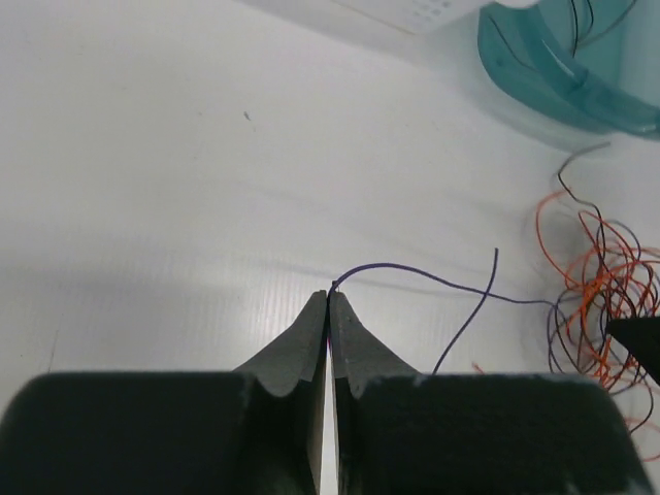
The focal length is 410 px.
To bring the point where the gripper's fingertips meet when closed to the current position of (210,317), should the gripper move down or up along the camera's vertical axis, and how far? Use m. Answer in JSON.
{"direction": "down", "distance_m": 0.026}

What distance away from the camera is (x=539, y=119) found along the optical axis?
15.50 inches

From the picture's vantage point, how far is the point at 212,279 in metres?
0.28

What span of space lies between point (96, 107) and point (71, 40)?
4.7 centimetres

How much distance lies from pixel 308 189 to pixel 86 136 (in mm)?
153

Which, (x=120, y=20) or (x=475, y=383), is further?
(x=120, y=20)

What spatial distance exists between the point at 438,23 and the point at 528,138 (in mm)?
143

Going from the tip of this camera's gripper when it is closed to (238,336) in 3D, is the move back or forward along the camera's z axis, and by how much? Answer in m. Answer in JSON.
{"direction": "forward", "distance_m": 0.130}

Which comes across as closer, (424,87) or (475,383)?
(475,383)

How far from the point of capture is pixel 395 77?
1.128ft

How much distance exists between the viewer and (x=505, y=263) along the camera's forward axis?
36.0 centimetres

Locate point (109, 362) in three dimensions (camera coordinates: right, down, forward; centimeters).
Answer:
(-14.0, 6.8, 25.2)

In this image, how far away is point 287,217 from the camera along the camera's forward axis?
11.80 inches

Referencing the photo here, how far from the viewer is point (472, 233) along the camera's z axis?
35.2 centimetres

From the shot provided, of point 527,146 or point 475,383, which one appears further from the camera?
point 527,146

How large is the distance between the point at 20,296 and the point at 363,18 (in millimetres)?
326

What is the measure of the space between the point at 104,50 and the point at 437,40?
27.1cm

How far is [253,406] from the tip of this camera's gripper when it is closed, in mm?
115

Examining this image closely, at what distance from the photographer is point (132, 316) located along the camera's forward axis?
259 millimetres

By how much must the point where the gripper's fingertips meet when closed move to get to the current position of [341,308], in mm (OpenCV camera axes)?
(5, 0, -25)

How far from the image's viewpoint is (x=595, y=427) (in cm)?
3.0

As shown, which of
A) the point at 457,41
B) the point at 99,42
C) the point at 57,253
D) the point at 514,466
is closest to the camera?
the point at 514,466

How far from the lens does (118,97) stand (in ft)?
0.89

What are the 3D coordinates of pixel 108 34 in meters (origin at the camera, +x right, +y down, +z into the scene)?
(-0.153, -0.150, 0.273)

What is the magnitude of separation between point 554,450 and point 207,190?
281 mm

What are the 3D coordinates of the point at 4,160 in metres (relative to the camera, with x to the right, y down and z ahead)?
(-0.202, -0.058, 0.246)

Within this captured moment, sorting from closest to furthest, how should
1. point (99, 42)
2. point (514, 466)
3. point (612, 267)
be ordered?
point (514, 466) < point (99, 42) < point (612, 267)
